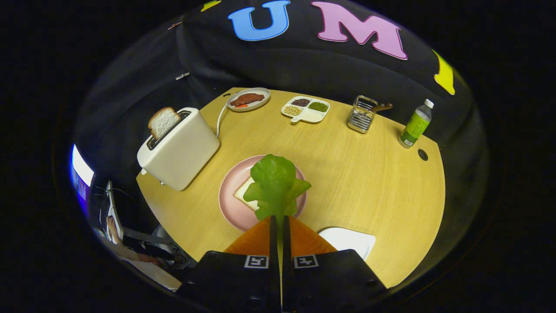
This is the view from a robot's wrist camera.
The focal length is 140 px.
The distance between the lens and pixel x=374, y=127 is 41 cm.
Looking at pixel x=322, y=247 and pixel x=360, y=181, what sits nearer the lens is pixel x=322, y=247.
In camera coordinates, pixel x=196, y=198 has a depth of 33 cm.
